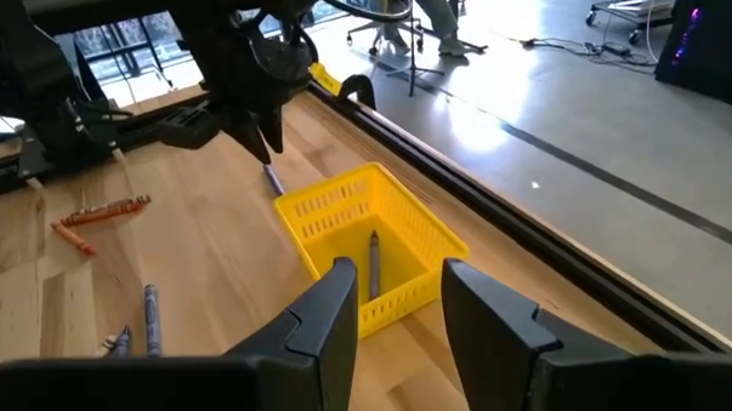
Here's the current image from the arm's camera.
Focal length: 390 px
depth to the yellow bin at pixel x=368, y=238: 39.6 centimetres.
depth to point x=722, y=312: 121.4 centimetres.
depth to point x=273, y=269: 38.0 centimetres.
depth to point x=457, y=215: 41.2 centimetres.
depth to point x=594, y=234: 150.7 centimetres.
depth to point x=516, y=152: 197.6 centimetres.
